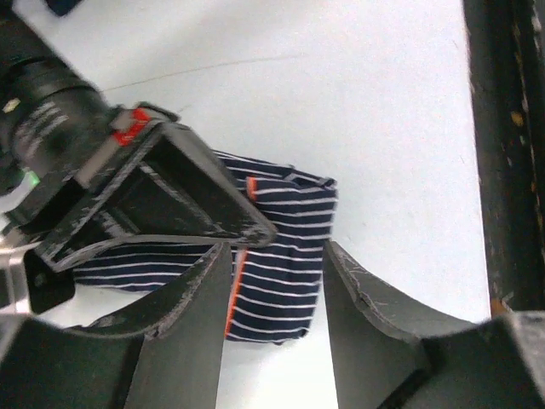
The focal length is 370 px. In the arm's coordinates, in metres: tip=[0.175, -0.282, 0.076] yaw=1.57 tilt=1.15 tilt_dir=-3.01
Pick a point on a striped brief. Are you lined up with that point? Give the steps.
Striped brief: pixel (292, 221)
Going straight down, the gripper lands at: (306, 265)
Offset right in the image ~ -0.006 m
Offset up in the image ~ 0.023 m
Image right, in the arm's axes = (cos(yaw), sin(yaw)) = (cos(1.57), sin(1.57)) = (0.001, 1.000)
Image up, in the arm's axes = (-sin(yaw), cos(yaw)) = (-1.000, 0.001)
Move = offset right * image right + offset up * image up = -0.006 * (0.001, 1.000) + 0.023 * (-1.000, 0.001) = (-0.023, -0.006) m
Target = tip + move = (0.175, -0.282) + (-0.023, -0.006) = (0.152, -0.288) m
Length of the move = sqrt((-0.023)**2 + (-0.006)**2) = 0.024 m
Lined up (within 0.02 m)? 0.024 >= 0.02, so no
